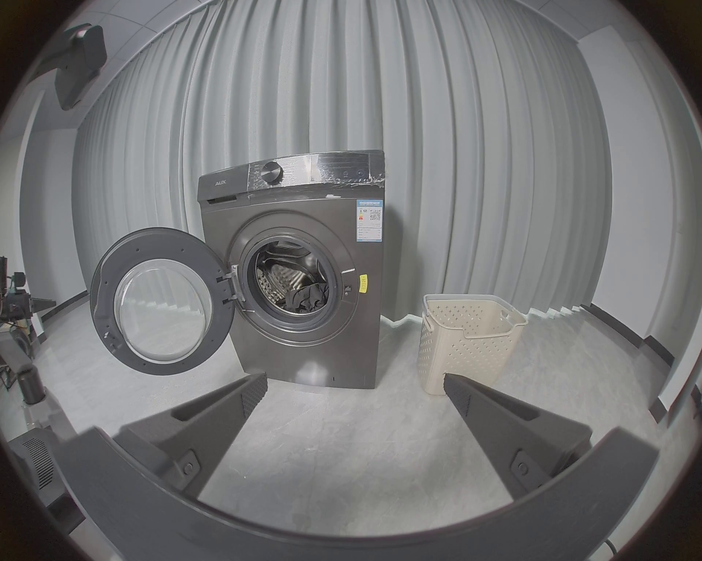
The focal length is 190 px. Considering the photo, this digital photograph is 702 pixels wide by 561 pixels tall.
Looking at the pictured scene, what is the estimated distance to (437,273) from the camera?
1.096 meters

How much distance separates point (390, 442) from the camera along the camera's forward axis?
0.503 meters

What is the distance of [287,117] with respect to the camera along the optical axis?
2.614ft

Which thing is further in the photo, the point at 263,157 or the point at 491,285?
the point at 491,285

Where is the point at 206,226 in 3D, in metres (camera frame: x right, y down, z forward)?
(-0.485, -0.179, 0.529)

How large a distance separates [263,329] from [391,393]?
0.569 metres

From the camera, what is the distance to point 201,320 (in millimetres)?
497

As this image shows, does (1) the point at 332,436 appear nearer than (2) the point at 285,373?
Yes

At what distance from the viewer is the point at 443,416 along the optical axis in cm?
57.3

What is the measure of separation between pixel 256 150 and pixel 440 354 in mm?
1343

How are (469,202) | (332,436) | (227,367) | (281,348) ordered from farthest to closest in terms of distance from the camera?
(469,202) > (227,367) > (281,348) > (332,436)

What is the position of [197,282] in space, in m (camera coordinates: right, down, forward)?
(-0.461, 0.006, 0.473)

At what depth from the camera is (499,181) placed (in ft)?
2.804

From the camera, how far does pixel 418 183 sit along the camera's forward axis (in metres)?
0.947

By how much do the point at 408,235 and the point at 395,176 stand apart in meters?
0.332

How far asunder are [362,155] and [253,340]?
2.399ft

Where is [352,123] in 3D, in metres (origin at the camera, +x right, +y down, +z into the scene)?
(0.008, -0.811, 0.811)

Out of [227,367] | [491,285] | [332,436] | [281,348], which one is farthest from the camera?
[491,285]

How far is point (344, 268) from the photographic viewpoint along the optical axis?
0.545 m

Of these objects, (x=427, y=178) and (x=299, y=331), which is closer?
(x=299, y=331)

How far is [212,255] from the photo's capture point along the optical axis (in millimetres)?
499

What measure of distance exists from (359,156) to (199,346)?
74.3cm

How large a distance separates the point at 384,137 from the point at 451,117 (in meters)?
0.396
